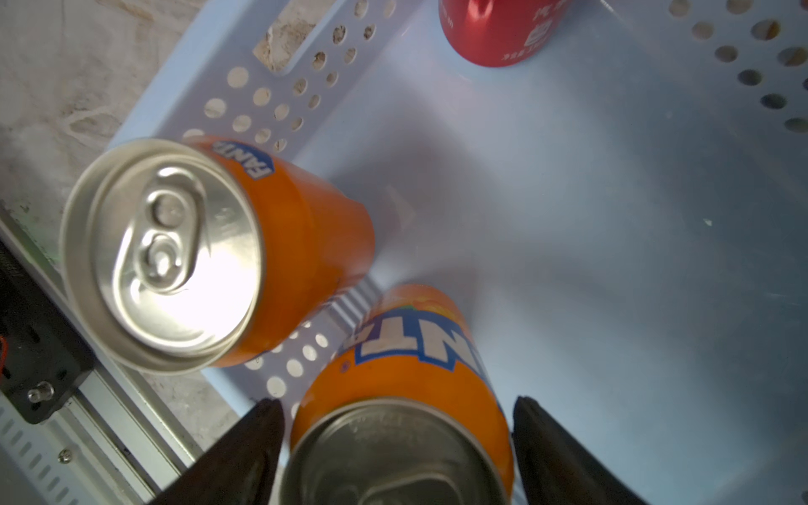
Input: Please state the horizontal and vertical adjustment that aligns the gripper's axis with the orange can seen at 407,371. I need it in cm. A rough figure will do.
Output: Right by 0cm / up by 3cm
